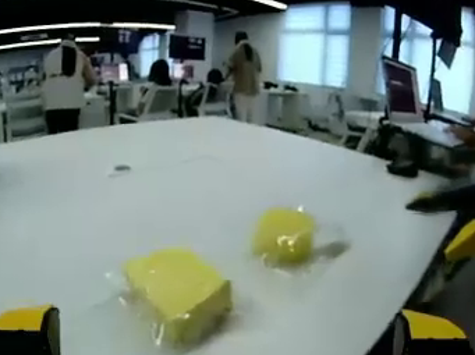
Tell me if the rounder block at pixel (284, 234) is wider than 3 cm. yes
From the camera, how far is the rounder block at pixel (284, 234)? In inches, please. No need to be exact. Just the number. 13
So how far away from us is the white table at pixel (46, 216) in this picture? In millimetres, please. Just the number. 411
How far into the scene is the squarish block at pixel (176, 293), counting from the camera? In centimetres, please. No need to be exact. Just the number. 23
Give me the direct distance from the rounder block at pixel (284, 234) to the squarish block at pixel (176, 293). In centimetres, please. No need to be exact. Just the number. 15
